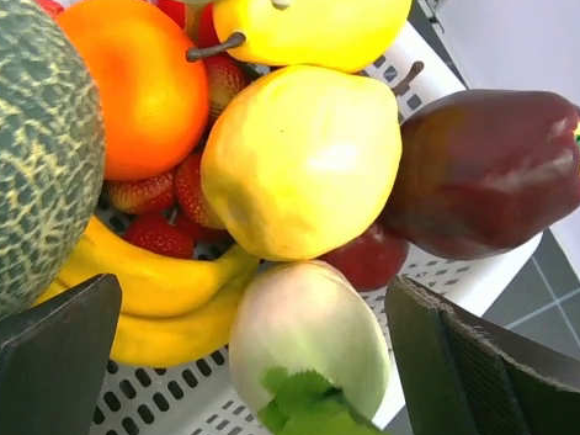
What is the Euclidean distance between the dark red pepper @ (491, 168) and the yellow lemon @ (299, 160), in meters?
0.077 metres
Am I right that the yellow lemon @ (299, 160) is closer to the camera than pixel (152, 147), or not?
Yes
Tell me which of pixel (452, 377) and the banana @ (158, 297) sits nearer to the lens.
Pixel (452, 377)
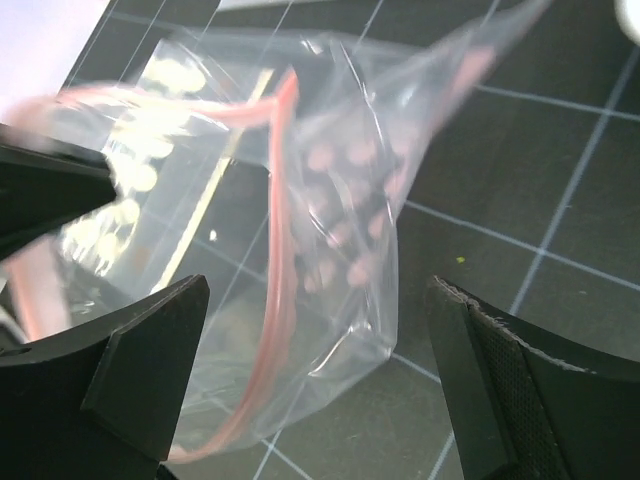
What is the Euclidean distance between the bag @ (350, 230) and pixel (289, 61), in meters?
0.203 metres
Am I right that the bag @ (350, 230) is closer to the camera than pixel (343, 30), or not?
Yes
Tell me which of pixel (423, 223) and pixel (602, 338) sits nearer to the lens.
Pixel (602, 338)
